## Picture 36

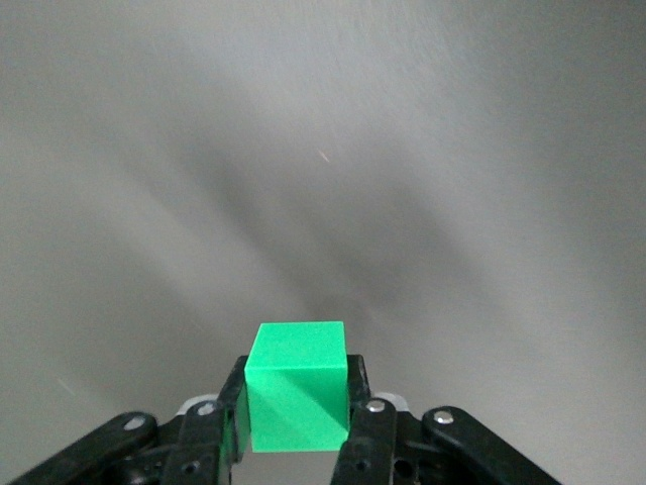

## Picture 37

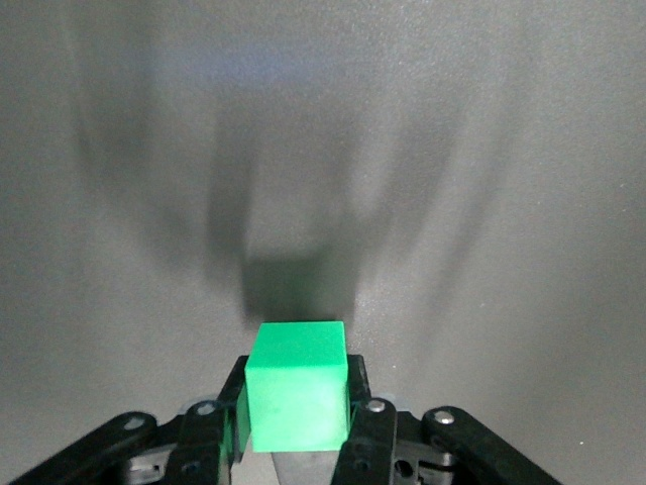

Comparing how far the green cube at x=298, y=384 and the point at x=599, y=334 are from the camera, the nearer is the green cube at x=298, y=384.
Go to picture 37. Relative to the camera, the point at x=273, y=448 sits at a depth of 0.139 metres.
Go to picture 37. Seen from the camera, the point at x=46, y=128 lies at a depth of 0.145 metres.
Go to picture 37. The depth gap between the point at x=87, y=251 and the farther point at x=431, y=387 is 0.030 metres.
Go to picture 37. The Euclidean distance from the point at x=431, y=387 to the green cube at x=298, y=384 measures 0.088 metres.
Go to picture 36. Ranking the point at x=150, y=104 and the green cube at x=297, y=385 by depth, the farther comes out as the point at x=150, y=104.
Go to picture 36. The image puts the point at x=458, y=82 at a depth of 0.205 metres.
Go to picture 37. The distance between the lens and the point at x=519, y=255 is 0.168 metres.
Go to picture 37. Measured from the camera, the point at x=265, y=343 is 0.153 metres away.
